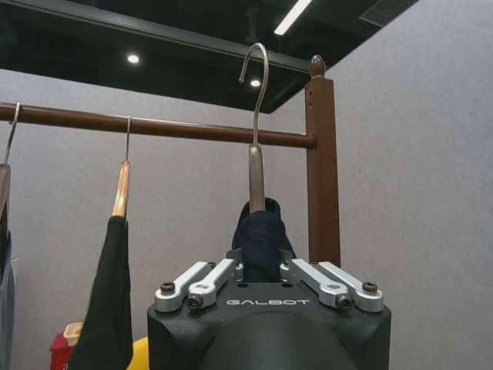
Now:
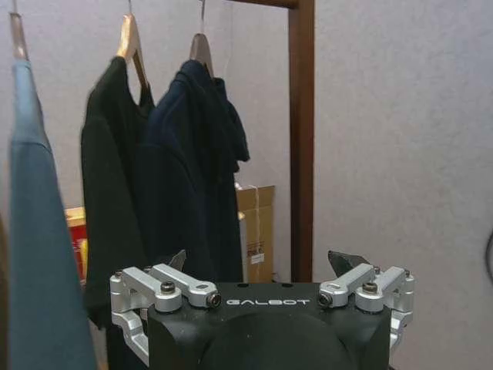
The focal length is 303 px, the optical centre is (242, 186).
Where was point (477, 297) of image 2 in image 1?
out of view
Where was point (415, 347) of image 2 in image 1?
out of view
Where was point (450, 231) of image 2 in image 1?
out of view
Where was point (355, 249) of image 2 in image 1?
out of view
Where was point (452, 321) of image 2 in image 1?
out of view
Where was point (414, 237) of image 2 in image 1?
out of view
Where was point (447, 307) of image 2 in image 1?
out of view
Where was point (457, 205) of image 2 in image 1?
out of view
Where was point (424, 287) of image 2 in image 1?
out of view
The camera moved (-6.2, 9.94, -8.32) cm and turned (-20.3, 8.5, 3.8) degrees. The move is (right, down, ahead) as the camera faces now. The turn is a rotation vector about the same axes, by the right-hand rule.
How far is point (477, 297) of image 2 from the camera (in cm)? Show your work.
In image 1: out of view, so can't triangulate
Estimated depth: about 100.6 cm
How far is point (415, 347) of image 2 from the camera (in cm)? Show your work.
In image 1: out of view, so can't triangulate
Estimated depth: about 119.9 cm
